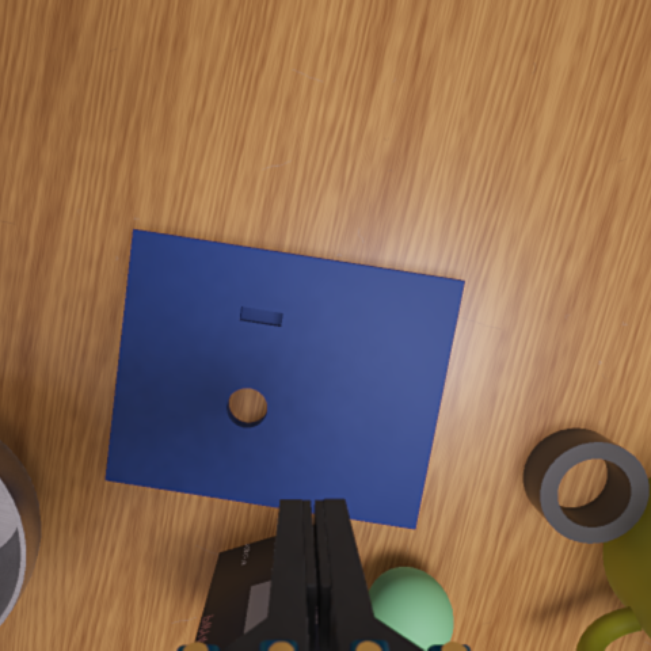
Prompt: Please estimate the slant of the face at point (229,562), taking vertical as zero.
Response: 0°

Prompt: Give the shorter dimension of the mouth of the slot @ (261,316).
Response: 0.6 cm

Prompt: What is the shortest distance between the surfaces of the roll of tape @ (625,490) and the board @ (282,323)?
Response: 4.7 cm

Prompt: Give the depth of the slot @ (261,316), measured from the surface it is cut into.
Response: 0.6 cm

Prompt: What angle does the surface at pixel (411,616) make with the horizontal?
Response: 35°

